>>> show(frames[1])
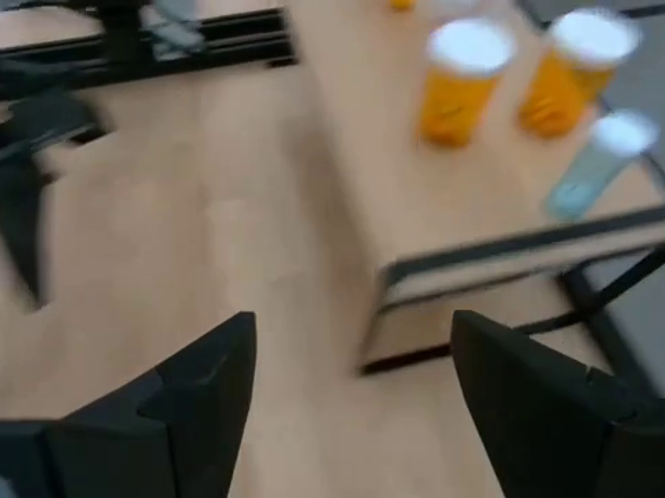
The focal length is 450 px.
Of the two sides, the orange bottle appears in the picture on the right.
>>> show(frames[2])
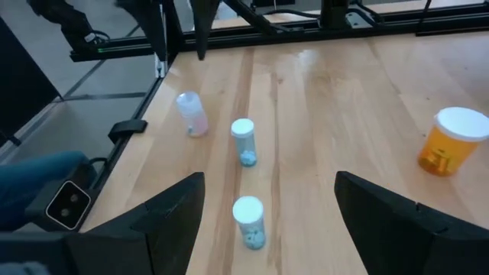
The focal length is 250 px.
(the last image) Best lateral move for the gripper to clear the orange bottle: left.
